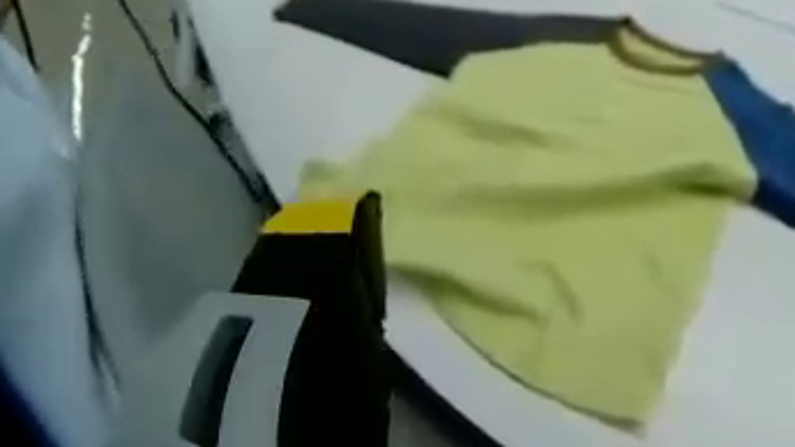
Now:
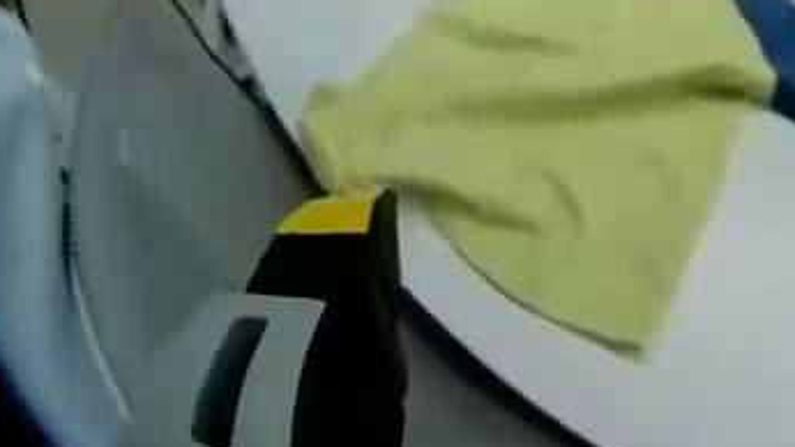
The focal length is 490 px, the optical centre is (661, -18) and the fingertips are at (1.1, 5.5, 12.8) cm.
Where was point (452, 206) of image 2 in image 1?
[454, 293]
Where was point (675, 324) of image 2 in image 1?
[670, 402]
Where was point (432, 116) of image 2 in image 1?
[431, 204]
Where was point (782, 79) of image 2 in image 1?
[763, 177]
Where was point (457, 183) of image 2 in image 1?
[458, 271]
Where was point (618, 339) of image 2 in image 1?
[619, 417]
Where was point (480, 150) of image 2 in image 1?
[479, 241]
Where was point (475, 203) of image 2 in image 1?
[476, 290]
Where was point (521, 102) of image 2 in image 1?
[518, 195]
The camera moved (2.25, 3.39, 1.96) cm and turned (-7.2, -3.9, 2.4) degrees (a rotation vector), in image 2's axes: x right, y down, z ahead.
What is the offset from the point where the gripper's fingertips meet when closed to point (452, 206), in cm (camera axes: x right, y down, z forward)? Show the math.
Match in image 1: (454, 293)
Lens distortion: too large to triangulate
Depth ~ 26.0 cm
Right of the camera ~ -12.9 cm
Down from the camera ~ 13.9 cm
From the fingertips = (right, down, depth) - fingertips = (-12.9, 13.9, 26.0) - (1.1, 5.5, 12.8) = (-14.0, 8.4, 13.2) cm
Between the fingers? no
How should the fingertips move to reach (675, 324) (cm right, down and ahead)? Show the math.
Match in image 1: (670, 402)
Lens distortion: too large to triangulate
Depth ~ 21.3 cm
Right of the camera ~ 0.7 cm
Down from the camera ~ 18.1 cm
From the fingertips = (right, down, depth) - fingertips = (0.7, 18.1, 21.3) - (1.1, 5.5, 12.8) = (-0.4, 12.6, 8.5) cm
Between the fingers? no
